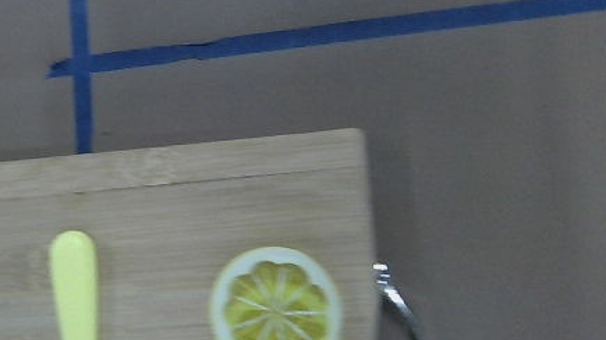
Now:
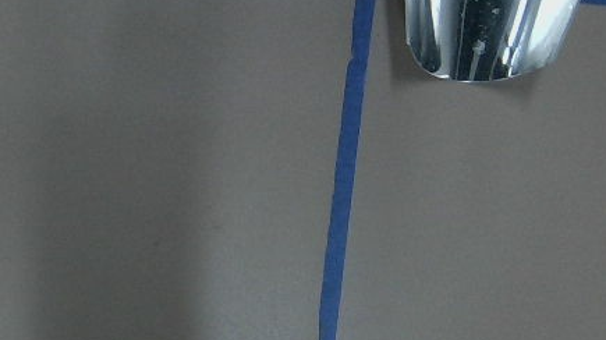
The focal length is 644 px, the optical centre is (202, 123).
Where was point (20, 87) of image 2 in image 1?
[555, 171]
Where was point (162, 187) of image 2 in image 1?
out of view
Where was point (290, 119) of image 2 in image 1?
out of view
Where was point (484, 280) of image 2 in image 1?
out of view
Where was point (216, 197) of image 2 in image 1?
out of view
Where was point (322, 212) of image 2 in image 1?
out of view
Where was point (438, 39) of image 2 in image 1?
out of view
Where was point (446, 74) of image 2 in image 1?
out of view
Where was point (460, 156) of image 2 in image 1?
out of view
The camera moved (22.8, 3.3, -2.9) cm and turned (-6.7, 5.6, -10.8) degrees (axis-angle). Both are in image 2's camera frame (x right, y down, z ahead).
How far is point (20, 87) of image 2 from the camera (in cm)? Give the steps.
In image 1: (555, 171)
Lens distortion: small
Corrected for the turn = (555, 171) rotated by (6.7, -5.6, 10.8) degrees = (468, 152)
Shift in x = 468 - 20 = 448 px
Pixels from centre = 468 - 202 = 266 px
Depth = (focal length × move right - pixels from centre × move ahead) / shift = (644 × 22.8 - 266 × (-2.9)) / 448 = (14683.2 - (-771.4)) / 448 = 15454.6 / 448 = 34.5 cm
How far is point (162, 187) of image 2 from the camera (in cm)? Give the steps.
In image 1: out of view, so can't triangulate
Depth by eye ≈ 34.0 cm
